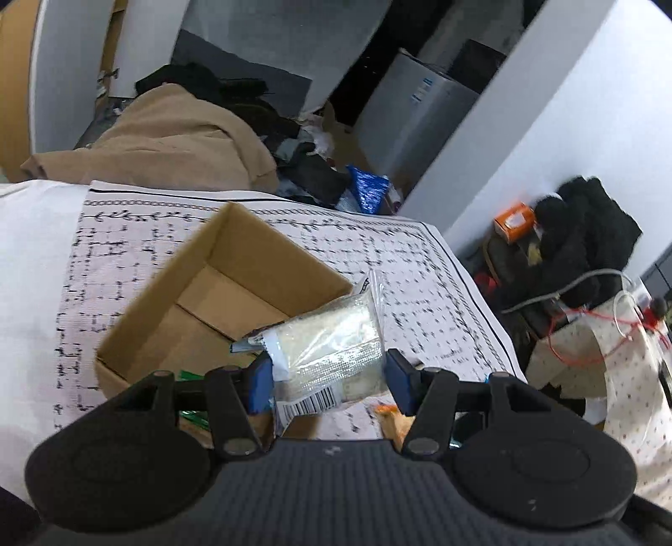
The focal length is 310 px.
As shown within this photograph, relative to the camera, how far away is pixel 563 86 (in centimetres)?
56.3

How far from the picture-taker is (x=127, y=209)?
0.35 metres

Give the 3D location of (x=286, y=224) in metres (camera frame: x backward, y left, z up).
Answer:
(-0.465, 0.069, 0.084)

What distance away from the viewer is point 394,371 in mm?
122

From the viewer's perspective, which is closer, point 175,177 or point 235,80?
point 175,177

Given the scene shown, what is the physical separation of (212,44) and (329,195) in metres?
1.12

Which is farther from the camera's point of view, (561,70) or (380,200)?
(380,200)

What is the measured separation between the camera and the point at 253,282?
0.34 metres

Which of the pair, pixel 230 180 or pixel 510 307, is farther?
pixel 510 307

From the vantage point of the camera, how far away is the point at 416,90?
1182 mm

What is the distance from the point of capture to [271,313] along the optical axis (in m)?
0.35

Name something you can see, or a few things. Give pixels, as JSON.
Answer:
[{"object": "open brown cardboard box", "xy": [177, 303]}]

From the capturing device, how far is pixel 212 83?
3.924ft

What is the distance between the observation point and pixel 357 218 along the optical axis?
565mm

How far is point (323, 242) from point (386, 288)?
0.395 ft

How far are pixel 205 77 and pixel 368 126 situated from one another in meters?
0.88

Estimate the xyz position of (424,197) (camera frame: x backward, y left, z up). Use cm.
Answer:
(-105.6, -32.9, 29.3)

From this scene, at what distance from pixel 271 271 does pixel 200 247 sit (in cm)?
8.3
